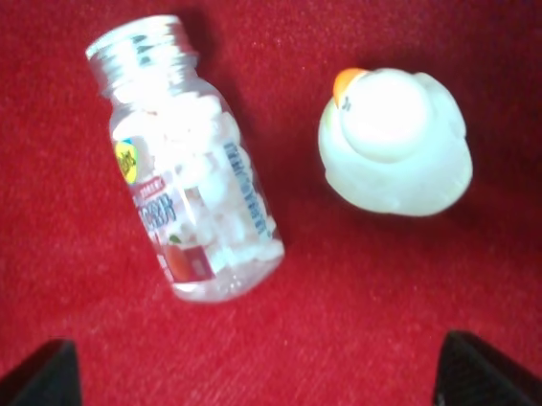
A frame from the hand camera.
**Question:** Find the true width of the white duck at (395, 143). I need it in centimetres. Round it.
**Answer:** 5

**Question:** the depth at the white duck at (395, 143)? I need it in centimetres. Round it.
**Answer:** 17

